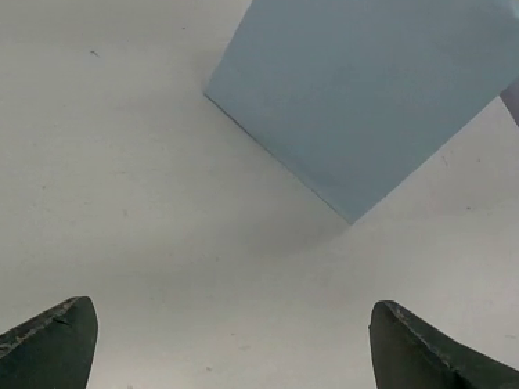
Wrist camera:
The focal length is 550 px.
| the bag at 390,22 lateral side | right |
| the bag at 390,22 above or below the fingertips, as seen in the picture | above |
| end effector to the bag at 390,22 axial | 305 mm |
